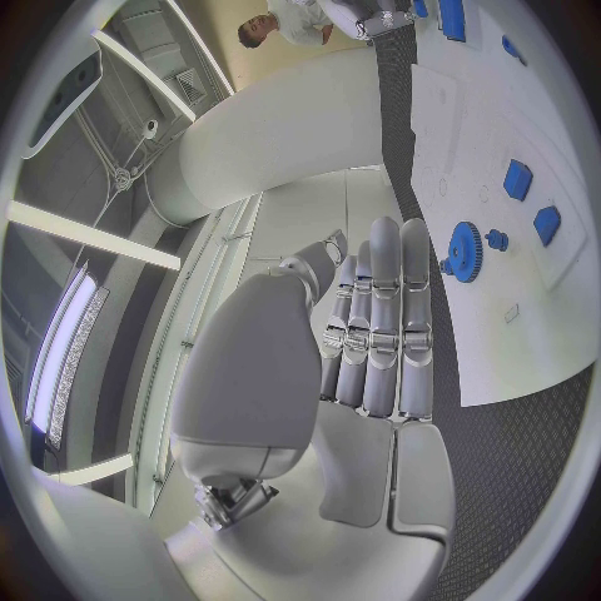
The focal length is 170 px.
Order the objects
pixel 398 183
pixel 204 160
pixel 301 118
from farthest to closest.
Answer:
pixel 204 160
pixel 301 118
pixel 398 183

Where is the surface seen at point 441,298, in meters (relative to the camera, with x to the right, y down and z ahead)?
(0.245, -0.005, 0.246)

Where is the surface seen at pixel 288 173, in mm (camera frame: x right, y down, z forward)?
(-93, -640, 942)

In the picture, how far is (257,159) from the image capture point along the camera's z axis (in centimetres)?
89.8

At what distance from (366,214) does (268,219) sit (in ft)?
2.593

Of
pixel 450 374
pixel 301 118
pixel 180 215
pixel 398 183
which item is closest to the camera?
pixel 450 374

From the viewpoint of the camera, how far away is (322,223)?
1.179m

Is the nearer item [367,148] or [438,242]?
[438,242]

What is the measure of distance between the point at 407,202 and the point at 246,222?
1.831 m

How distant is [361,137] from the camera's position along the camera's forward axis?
692mm

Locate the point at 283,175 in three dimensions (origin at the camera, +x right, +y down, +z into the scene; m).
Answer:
(-0.127, -0.640, 0.964)

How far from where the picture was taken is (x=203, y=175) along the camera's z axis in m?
1.027

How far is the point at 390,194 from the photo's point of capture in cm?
108.6

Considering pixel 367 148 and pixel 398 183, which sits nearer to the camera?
pixel 398 183

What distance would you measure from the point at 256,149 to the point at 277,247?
57.2 cm

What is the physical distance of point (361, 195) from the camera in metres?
1.156

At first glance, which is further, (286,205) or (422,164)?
(286,205)

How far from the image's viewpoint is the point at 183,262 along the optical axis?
4.334ft

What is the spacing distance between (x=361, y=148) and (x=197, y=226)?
5.103 feet

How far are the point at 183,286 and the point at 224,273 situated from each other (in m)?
0.442

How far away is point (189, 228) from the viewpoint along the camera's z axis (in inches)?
58.25

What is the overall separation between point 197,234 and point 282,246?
35.51 inches

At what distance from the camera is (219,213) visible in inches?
64.28
